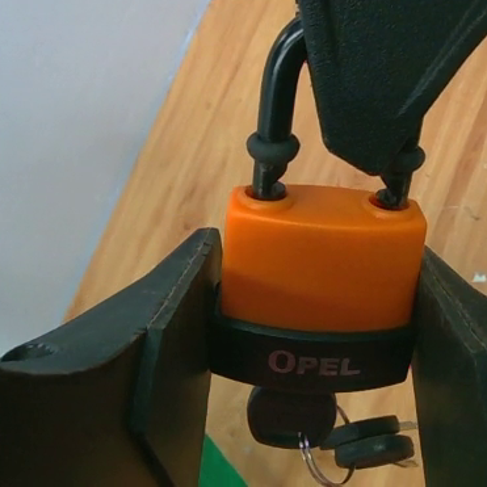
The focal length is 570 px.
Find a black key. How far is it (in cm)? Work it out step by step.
Position in the image: (282, 414)
Edge pixels: (247, 415), (333, 423)
Size in the image = sqrt((333 - 247)^2 + (423 - 415)^2) = 86 px
Physical size ≈ 2.0 cm
Depth = focal length * physical size / size in the image = 570 * 2.0 / 86 = 13.3 cm
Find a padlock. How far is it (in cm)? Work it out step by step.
Position in the image: (310, 335)
Edge pixels: (230, 197), (424, 222)
Size in the image = sqrt((424 - 230)^2 + (222 - 197)^2) = 196 px
Physical size ≈ 4.0 cm
Depth = focal length * physical size / size in the image = 570 * 4.0 / 196 = 11.6 cm
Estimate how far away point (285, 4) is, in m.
0.624
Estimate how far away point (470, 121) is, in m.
0.428
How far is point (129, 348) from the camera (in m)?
0.075
